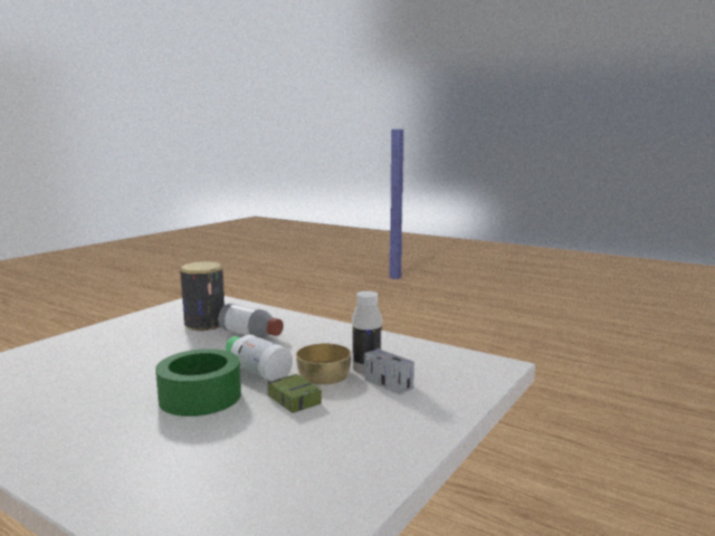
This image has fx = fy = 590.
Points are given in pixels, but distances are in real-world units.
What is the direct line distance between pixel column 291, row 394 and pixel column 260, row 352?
Approximately 10 centimeters.
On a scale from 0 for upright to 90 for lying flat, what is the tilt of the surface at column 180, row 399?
Approximately 0 degrees.
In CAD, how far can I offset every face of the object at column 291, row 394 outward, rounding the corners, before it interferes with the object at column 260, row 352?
Approximately 3 centimeters.
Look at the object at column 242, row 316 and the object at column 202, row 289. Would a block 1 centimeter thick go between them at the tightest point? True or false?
True.
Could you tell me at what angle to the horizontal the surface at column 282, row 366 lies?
Approximately 90 degrees.
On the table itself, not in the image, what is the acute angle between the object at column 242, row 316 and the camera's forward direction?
Approximately 58 degrees.
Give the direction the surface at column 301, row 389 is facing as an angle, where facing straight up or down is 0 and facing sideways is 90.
Approximately 1 degree.
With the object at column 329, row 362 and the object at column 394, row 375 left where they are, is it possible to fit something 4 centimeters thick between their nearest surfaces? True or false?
False.
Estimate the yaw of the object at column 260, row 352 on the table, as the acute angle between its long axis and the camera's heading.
Approximately 47 degrees.
